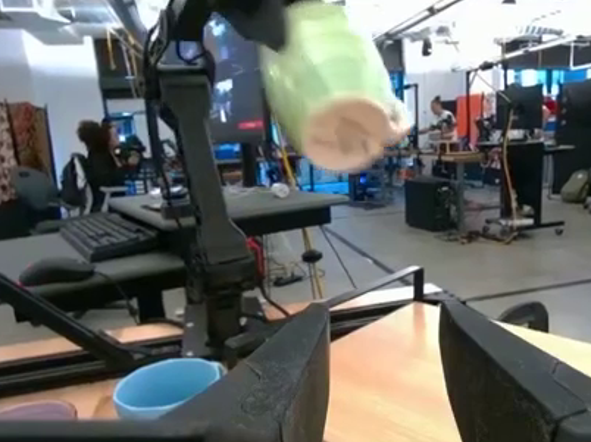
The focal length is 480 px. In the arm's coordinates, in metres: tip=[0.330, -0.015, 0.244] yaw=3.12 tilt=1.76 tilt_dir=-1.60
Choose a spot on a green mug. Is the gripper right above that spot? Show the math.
Green mug: pixel (337, 107)
Going straight down, the gripper lands: below the image
Error right in the image ≈ -0.014 m
Error up in the image ≈ 0.210 m
Image right, in the arm's axes = (cos(yaw), sin(yaw)) = (cos(3.12), sin(3.12)) = (-1.000, 0.022)
Image up, in the arm's axes = (-sin(yaw), cos(yaw)) = (-0.022, -1.000)
Move = error right × image right + error up × image up = -0.014 × (-1.000, 0.022) + 0.210 × (-0.022, -1.000) = (0.009, -0.210) m
Goal = tip + move = (0.330, -0.015) + (0.009, -0.210) = (0.339, -0.225) m
Length of the move = √(0.009² + (-0.210)²) = 0.210 m
Lined up (within 0.02 m)? 0.210 ≥ 0.02, so no
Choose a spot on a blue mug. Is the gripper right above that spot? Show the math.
Blue mug: pixel (160, 386)
Going straight down, the gripper lands: below the image
Error right in the image ≈ -0.195 m
Error up in the image ≈ 0.315 m
Image right, in the arm's axes = (cos(yaw), sin(yaw)) = (cos(3.12), sin(3.12)) = (-1.000, 0.022)
Image up, in the arm's axes = (-sin(yaw), cos(yaw)) = (-0.022, -1.000)
Move = error right × image right + error up × image up = -0.195 × (-1.000, 0.022) + 0.315 × (-0.022, -1.000) = (0.188, -0.319) m
Goal = tip + move = (0.330, -0.015) + (0.188, -0.319) = (0.518, -0.334) m
Length of the move = √(0.188² + (-0.319)²) = 0.370 m
Lined up (within 0.02 m)? 0.370 ≥ 0.02, so no
